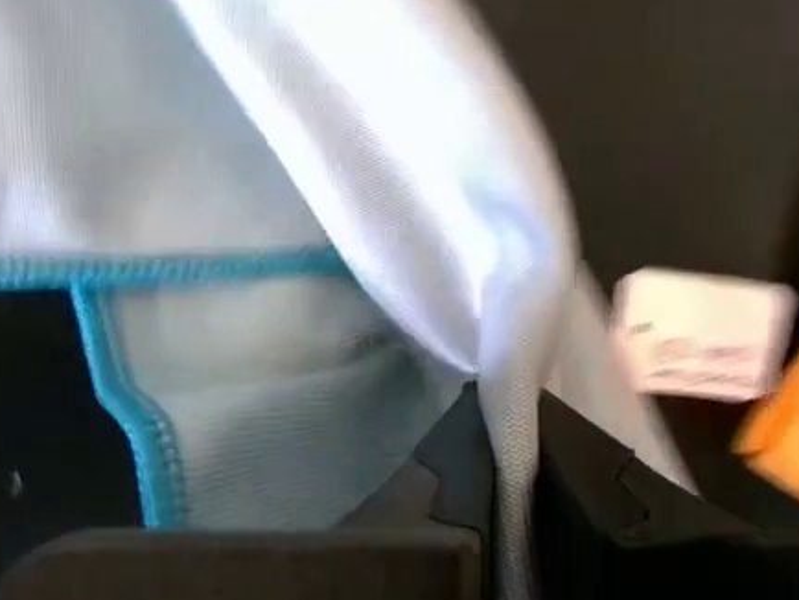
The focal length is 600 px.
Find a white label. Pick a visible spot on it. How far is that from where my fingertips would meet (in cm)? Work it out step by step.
Where the fingertips would meet: at (504, 406), depth: about 11.0 cm
White label: at (704, 324), depth: about 18.8 cm
Ahead = object depth - fingertip depth = 18.8 - 11.0 = 7.8 cm
Right of the fingertips: about 7.0 cm
Down from the fingertips: about -1.2 cm
Total distance = sqrt(ahead^2 + right^2 + down^2) = sqrt(7.8^2 + 7.0^2 + (-1.2)^2) = 10.5 cm
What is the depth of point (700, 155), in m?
0.185
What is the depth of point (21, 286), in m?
0.118
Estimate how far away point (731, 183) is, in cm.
19.1
